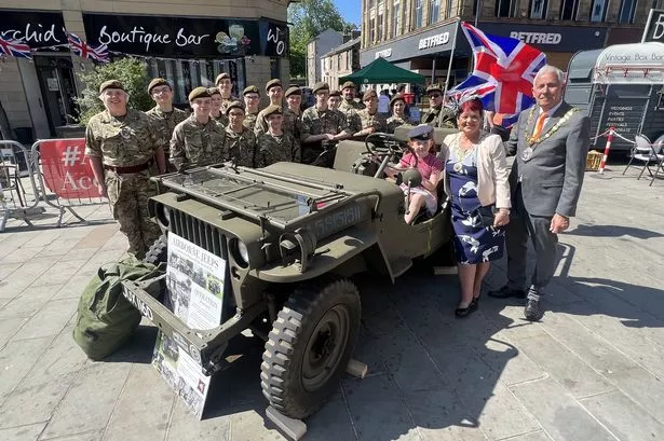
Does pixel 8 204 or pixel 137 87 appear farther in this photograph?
pixel 137 87

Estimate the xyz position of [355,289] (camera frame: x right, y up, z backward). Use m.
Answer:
(0.15, -0.45, -2.51)

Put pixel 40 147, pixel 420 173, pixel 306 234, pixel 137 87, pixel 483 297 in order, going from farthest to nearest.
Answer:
pixel 137 87
pixel 40 147
pixel 483 297
pixel 420 173
pixel 306 234

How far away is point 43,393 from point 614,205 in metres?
8.41

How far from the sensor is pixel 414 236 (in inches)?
126

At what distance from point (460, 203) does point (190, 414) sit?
102 inches

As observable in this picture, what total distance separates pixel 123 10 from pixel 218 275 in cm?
1297

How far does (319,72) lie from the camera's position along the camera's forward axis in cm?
5856

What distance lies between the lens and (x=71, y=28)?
458 inches

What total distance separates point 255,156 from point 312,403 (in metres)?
3.01

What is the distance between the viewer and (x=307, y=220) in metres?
2.12

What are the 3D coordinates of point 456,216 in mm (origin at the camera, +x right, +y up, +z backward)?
(1097, 38, -3438)

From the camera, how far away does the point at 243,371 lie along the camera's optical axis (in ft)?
9.35

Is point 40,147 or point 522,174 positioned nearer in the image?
point 522,174

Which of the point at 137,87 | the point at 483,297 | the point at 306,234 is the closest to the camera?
the point at 306,234

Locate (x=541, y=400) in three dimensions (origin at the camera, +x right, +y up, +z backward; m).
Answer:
(1.40, -1.21, -2.60)

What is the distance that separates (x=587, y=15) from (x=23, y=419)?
27.2 m

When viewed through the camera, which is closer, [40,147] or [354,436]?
[354,436]

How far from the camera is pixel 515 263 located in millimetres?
3838

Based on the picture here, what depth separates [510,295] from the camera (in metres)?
3.91

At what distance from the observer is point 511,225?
3.78m

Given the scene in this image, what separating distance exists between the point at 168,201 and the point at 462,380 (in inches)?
94.8

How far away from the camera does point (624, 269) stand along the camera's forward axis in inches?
178
